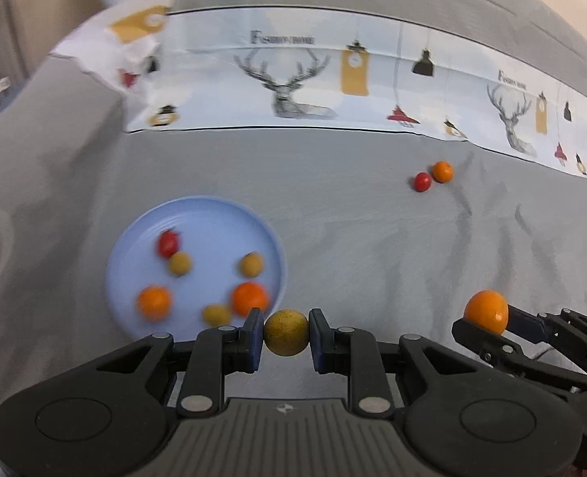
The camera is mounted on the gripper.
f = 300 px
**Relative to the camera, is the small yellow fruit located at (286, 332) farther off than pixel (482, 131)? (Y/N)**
N.

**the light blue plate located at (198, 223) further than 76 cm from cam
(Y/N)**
N.

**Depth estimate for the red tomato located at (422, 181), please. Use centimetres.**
The red tomato located at (422, 181) lies at roughly 44.7 cm from the camera.

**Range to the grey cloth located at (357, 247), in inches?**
The distance between the lens and the grey cloth located at (357, 247) is 15.0 in.

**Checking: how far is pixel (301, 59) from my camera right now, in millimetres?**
The distance between the lens and pixel (301, 59) is 547 mm.

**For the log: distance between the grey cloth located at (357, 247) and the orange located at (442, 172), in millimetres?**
Going straight from the grey cloth located at (357, 247) to the orange located at (442, 172) covers 233 mm.

